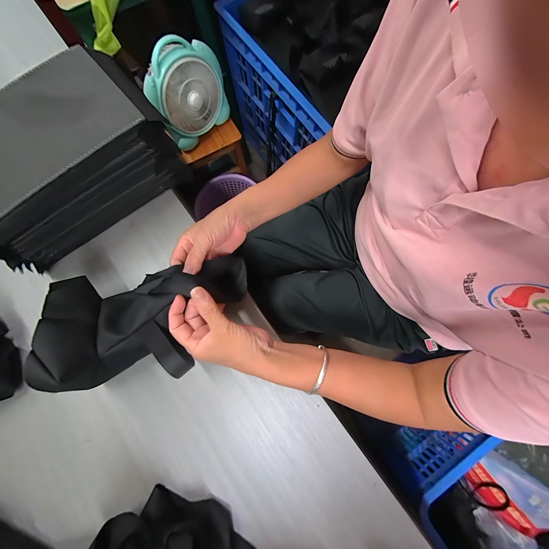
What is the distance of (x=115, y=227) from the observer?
0.420m

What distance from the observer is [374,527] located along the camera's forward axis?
1.088ft

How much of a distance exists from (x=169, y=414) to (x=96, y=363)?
0.479 feet

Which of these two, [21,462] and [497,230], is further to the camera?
[21,462]

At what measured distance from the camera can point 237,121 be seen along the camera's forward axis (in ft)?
3.565

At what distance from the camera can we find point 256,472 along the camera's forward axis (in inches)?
13.64

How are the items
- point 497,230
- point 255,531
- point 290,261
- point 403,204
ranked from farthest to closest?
point 290,261
point 255,531
point 403,204
point 497,230

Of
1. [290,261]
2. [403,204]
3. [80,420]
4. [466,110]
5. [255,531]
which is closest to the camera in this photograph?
[466,110]

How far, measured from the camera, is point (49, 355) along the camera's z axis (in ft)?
0.862

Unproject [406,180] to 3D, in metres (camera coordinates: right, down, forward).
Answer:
(0.142, -0.100, 0.254)

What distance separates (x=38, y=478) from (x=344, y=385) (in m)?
0.465

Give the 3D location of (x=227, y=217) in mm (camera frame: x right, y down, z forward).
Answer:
(-66, -80, 337)

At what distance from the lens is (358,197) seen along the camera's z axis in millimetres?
506

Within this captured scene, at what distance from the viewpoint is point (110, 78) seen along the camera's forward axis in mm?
309

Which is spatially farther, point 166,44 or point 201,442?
point 166,44

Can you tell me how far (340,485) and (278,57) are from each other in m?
0.960

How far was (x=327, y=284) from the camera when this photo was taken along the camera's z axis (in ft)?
1.543

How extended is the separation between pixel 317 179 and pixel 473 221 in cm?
23.7

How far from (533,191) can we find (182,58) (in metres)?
0.775

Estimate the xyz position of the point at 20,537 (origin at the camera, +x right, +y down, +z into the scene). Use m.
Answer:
(-0.356, 0.368, 0.332)

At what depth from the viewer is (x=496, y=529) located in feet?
2.062

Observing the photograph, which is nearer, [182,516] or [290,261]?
[182,516]

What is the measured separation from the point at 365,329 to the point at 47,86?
2.004 ft
